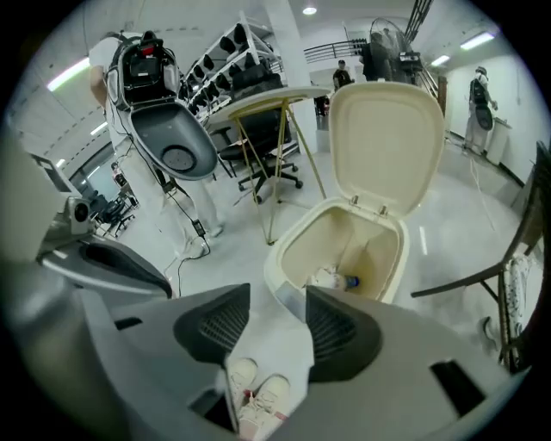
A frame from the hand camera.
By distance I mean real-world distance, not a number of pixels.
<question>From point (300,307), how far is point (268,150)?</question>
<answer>distance from point (300,307) to point (268,150) is roughly 950 millimeters</answer>
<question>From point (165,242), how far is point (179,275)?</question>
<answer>distance from point (165,242) to point (179,275) is roughly 515 millimeters</answer>
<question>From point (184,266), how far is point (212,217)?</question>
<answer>distance from point (184,266) to point (212,217) is roughly 420 millimeters</answer>
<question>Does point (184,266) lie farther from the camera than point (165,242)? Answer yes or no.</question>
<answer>No.</answer>
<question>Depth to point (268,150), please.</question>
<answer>In camera coordinates, point (268,150) has a depth of 852 millimeters.</answer>
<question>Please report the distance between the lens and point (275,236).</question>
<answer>From the lens, point (275,236) is about 843 millimeters away.</answer>
